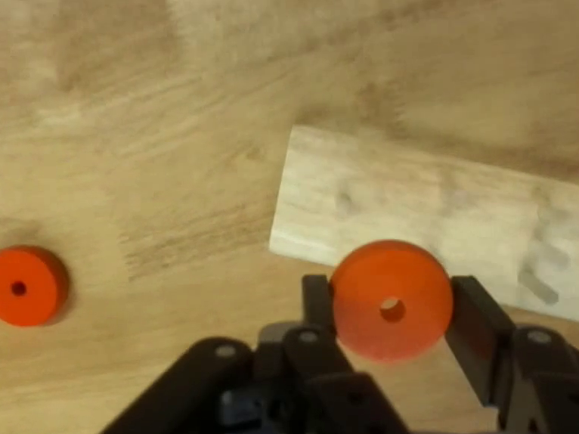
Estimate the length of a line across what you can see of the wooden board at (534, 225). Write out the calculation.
True size ~ 5.5 cm
Edges: (516, 307), (545, 178)
Apparent size = sqrt((545 - 516)**2 + (307 - 178)**2) = 132 px
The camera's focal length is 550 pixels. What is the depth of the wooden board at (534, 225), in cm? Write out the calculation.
Distance = focal length * true size / apparent size = 550 * 5.5 / 132 = 22.9 cm
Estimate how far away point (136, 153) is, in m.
0.244
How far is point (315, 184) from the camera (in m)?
0.231
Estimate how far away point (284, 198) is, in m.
0.233
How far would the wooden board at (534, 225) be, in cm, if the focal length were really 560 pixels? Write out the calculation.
Distance = focal length * true size / apparent size = 560 * 5.5 / 132 = 23.3 cm
